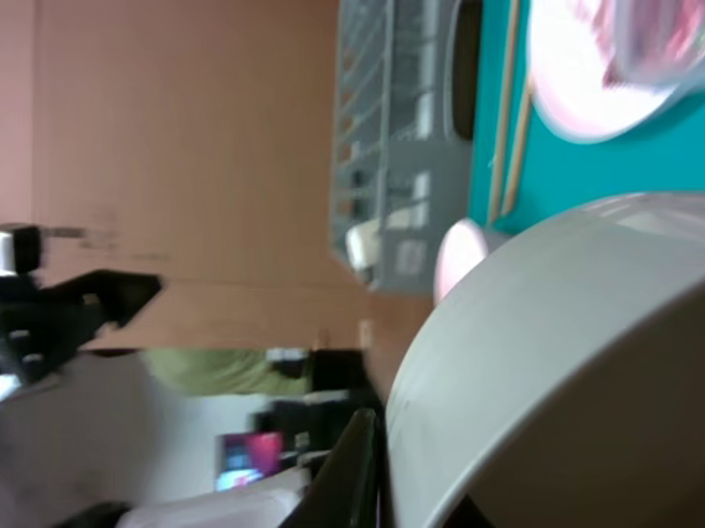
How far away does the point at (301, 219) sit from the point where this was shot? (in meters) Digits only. 1.041
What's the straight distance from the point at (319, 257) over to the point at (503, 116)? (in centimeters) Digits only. 68.1
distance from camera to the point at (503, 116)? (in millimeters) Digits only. 424
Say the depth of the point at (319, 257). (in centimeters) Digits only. 106.1
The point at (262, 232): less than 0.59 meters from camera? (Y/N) N
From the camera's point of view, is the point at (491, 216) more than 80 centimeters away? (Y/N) N
